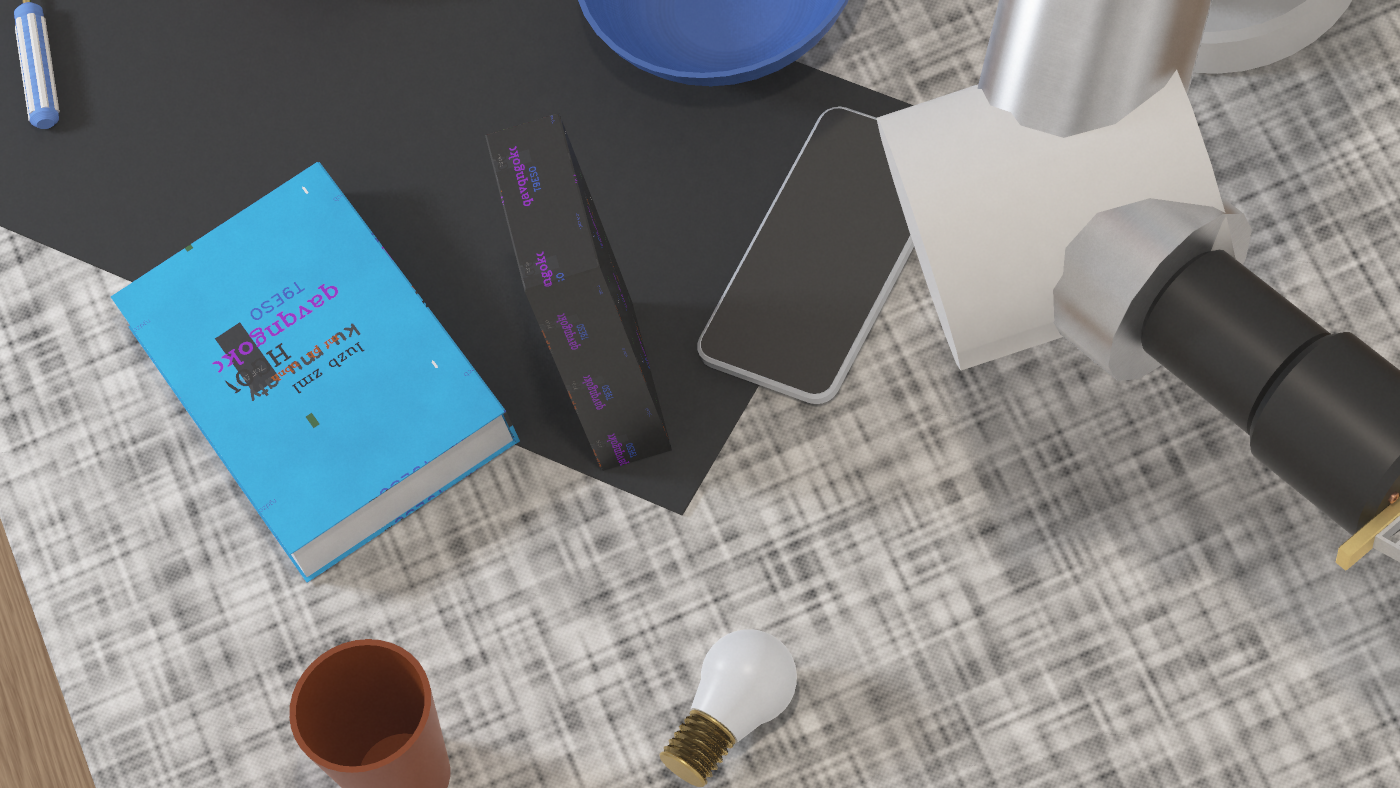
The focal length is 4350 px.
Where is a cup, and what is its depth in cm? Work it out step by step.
Pixel: (370, 718)
Edges: (289, 713), (436, 713)
Apparent size = 436 - 289 = 147 px
Real size: about 6.8 cm
Distance = focal length * real size / apparent size = 4350 * 6.8 / 147 = 201.2 cm
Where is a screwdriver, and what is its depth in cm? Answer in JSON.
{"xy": [36, 65], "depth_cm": 222.2}
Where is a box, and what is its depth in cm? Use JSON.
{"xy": [577, 291], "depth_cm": 192.9}
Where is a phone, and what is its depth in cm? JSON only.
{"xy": [814, 266], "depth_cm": 209.3}
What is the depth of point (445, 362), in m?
2.08
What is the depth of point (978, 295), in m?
1.75
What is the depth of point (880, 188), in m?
2.11
